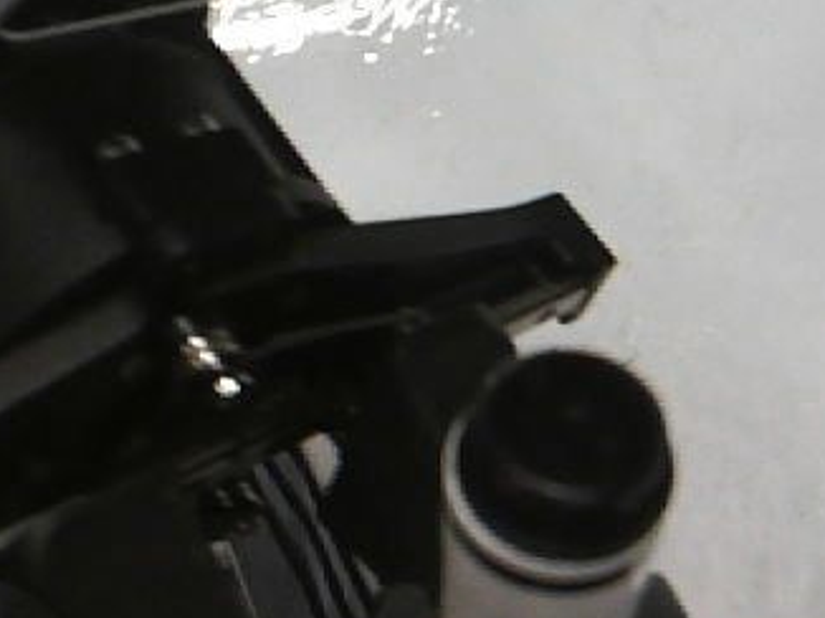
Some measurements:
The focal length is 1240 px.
How wide is the black cap located at (565, 469) from the gripper's point of view, in cm?
1.4 centimetres.
